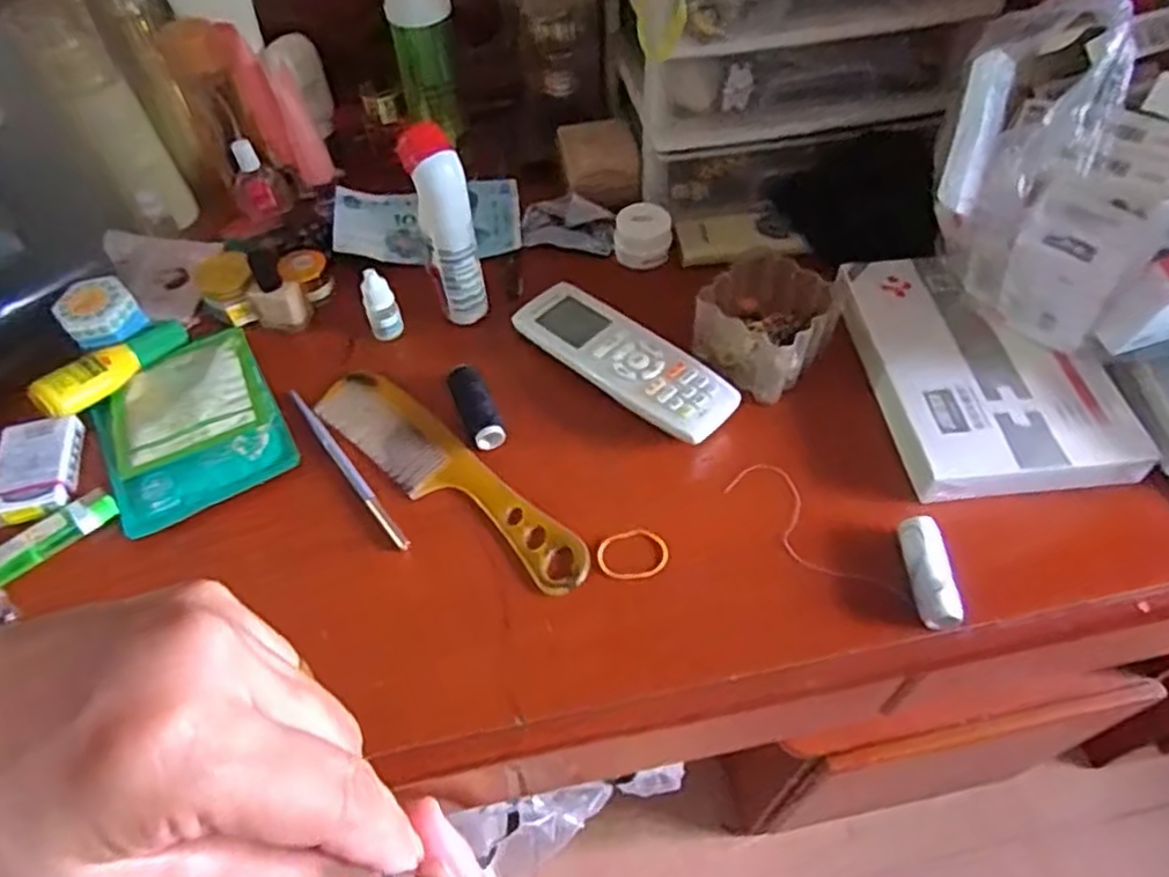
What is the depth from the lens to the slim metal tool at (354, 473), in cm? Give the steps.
Opposite edges: (290, 391), (407, 550)
Real size across the view ≈ 11.9 cm
Size in the image = √((407 - 290)² + (550 - 391)²) = 197 px
Focal length ≈ 770 px
Distance = focal length · real size / size in the image = 770 · 11.9 / 197 = 46.5 cm
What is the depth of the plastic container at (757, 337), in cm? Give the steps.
Opposite edges: (814, 271), (730, 382)
Real size across the view ≈ 8.8 cm
Size in the image = √((814 - 730)² + (382 - 271)²) = 139 px
Distance = focal length · real size / size in the image = 770 · 8.8 / 139 = 48.7 cm
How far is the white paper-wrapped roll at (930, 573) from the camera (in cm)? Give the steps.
Opposite edges: (913, 516), (947, 630)
Real size across the view ≈ 6.2 cm
Size in the image = √((947 - 913)² + (630 - 516)²) = 119 px
Distance = focal length · real size / size in the image = 770 · 6.2 / 119 = 40.1 cm
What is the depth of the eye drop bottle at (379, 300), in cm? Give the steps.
Opposite edges: (367, 268), (392, 341)
Real size across the view ≈ 5.1 cm
Size in the image = √((392 - 367)² + (341 - 268)²) = 77 px
Distance = focal length · real size / size in the image = 770 · 5.1 / 77 = 51.0 cm
